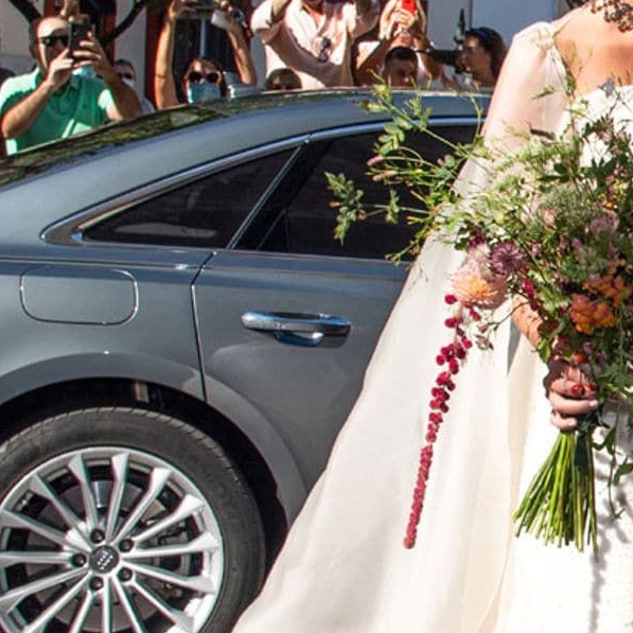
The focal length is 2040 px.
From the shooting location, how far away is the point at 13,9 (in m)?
29.6

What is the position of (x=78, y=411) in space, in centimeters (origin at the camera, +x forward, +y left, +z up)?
(518, 61, -24)

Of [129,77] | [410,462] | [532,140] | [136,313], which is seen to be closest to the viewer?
[532,140]

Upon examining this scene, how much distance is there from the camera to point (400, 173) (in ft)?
11.2

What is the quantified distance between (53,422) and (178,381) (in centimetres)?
34

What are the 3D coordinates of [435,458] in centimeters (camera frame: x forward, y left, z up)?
(391, -23, -27)

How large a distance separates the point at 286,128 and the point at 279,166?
4.4 inches

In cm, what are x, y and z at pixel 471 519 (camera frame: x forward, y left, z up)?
(386, -29, -38)

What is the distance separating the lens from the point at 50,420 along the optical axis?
517cm

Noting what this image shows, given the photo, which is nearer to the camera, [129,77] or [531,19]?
[129,77]

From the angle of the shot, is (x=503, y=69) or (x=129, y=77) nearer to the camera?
(x=503, y=69)

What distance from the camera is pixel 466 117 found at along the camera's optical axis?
17.6ft

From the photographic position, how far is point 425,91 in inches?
184

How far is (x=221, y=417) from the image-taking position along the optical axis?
5226 millimetres

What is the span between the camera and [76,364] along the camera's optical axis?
16.8 feet

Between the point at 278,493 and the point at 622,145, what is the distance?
2.17m

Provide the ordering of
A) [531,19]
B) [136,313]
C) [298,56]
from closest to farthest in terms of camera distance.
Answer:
[136,313], [298,56], [531,19]

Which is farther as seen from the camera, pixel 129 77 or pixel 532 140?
pixel 129 77

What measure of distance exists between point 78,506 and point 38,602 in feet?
0.91

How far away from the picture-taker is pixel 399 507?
398 cm

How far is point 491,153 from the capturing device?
11.2 ft

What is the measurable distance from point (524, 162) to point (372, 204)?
2.20m

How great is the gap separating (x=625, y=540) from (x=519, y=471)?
13.6 inches
